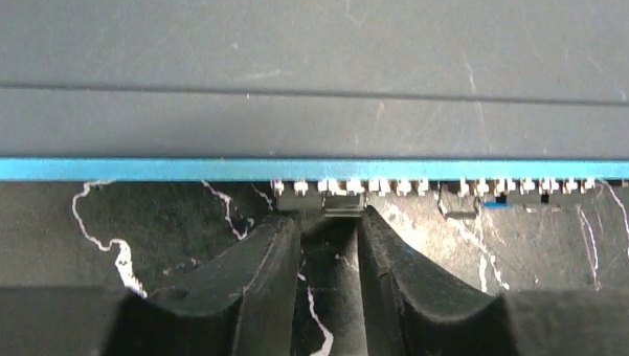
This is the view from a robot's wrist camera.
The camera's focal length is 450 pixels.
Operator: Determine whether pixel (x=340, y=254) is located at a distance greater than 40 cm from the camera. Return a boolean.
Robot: false
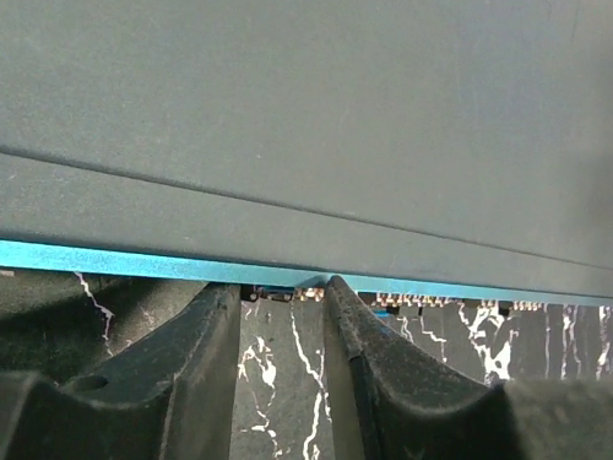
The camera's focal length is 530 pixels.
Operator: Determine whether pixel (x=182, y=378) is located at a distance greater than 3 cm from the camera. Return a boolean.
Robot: true
